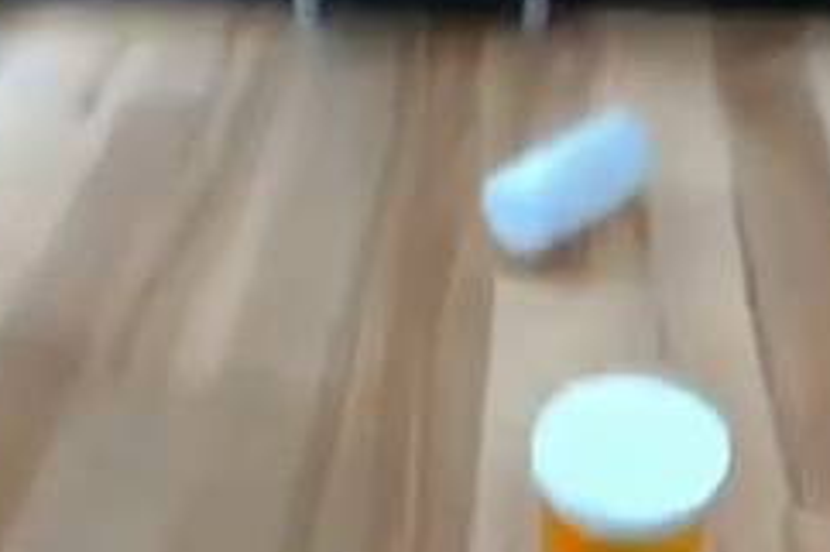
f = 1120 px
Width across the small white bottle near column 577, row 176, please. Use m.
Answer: Around 0.034 m.
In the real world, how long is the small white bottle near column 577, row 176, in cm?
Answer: Around 6.9 cm.
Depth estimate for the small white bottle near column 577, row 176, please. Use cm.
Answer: Around 40.1 cm.
